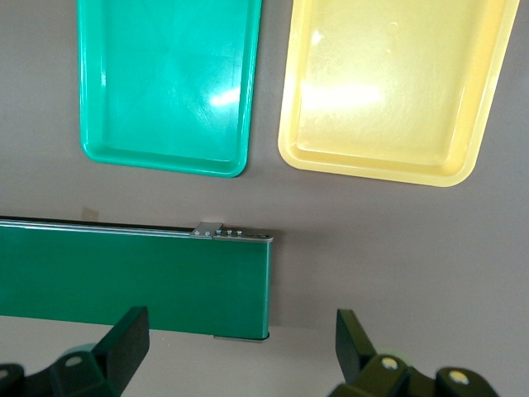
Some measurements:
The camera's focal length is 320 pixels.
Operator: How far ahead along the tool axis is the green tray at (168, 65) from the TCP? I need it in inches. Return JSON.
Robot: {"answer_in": 12.8}
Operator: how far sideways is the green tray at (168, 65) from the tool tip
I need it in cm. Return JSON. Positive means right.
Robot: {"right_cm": -12.9}
